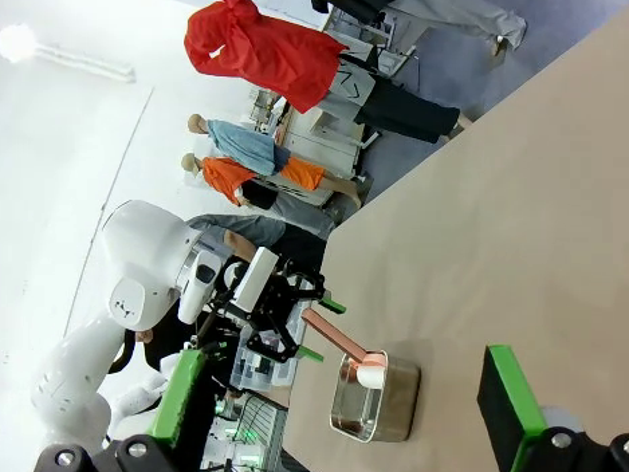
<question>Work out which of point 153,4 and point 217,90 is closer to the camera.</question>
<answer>The closer one is point 153,4.</answer>
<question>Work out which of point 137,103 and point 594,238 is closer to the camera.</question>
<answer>The closer one is point 594,238.</answer>
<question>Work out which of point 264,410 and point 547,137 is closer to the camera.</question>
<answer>The closer one is point 547,137.</answer>
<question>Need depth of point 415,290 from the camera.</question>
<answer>That's 2.4 ft.</answer>
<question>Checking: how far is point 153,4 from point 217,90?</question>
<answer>Roughly 3.0 ft.</answer>
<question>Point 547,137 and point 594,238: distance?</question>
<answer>I'd say 0.5 ft.</answer>
